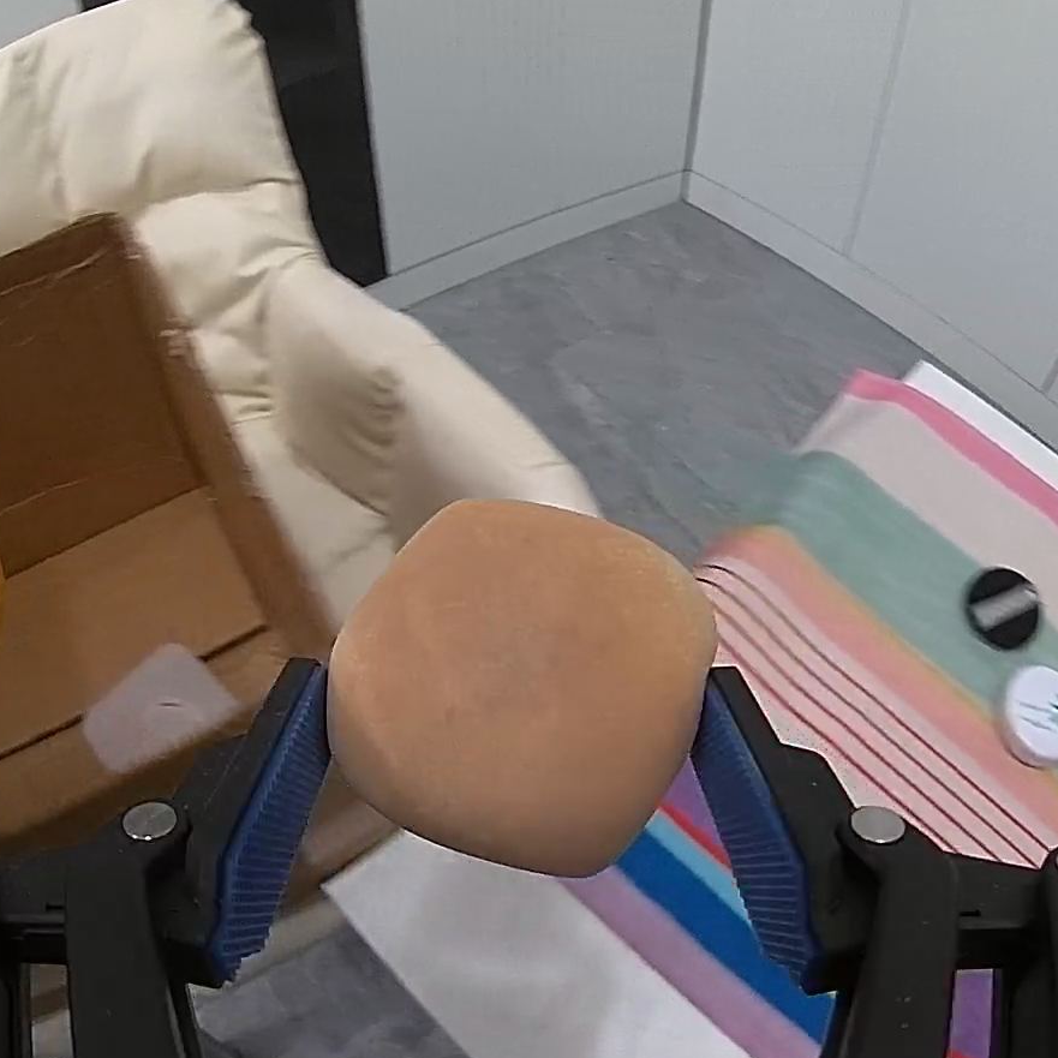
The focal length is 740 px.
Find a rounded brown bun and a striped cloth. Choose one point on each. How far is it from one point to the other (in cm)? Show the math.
Rounded brown bun: pixel (516, 681), depth ≈ 10.6 cm
Striped cloth: pixel (837, 599), depth ≈ 37.6 cm
Offset in the image plane ≈ 18.5 cm
Depth offset = 37.6 − 10.6 = 27.0 cm
Distance = √(offset in the image plane² + depth offset²) = √(18.5² + 27.0²) = 32.7 cm
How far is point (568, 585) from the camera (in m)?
0.115
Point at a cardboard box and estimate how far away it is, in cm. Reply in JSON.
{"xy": [36, 388], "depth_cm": 36.8}
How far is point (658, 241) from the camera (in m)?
1.453
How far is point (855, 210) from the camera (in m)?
1.215
